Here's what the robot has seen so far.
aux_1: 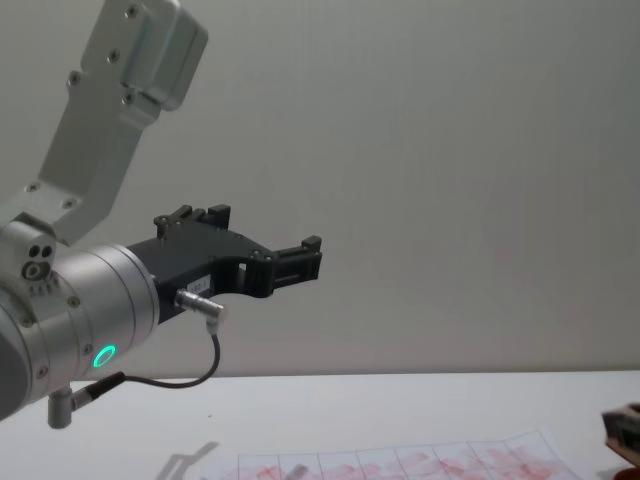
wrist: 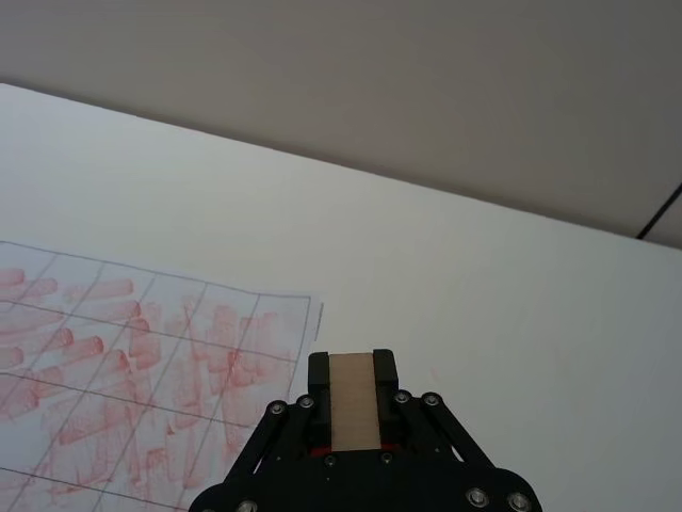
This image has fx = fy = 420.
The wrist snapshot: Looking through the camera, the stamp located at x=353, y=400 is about 5.9 in away.
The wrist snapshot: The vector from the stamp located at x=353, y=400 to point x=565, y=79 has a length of 8.9 in.
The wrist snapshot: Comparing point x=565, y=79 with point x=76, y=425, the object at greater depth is point x=565, y=79.
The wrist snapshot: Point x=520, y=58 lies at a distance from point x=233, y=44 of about 7.5 in.
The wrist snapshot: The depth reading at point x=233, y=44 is 11.5 in.
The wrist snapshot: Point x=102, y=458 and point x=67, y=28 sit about 12.4 in from each other.
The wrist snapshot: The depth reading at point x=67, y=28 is 12.6 in.
